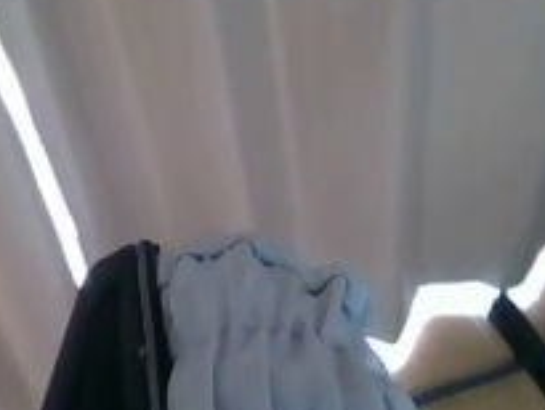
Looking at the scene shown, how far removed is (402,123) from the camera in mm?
1044

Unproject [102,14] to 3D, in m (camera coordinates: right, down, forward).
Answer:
(-0.161, -0.177, 0.819)

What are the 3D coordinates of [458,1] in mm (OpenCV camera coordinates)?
(184, -207, 979)

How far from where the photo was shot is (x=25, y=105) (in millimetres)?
823

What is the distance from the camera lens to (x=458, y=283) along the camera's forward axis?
1.348 meters

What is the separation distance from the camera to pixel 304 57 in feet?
3.106

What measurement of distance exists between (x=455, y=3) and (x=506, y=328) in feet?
1.836

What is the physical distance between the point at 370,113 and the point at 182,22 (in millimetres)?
270

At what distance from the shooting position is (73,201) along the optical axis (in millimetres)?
933

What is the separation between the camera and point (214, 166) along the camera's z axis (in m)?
0.990

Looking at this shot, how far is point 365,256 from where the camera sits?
3.934 feet

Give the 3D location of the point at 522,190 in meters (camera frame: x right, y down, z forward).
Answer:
(0.320, -0.015, 1.236)

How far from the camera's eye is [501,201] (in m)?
1.236

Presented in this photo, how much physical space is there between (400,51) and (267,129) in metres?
0.157

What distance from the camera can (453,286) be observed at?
1.352m

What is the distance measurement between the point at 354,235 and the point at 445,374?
0.296m

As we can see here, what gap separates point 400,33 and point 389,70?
0.045 meters
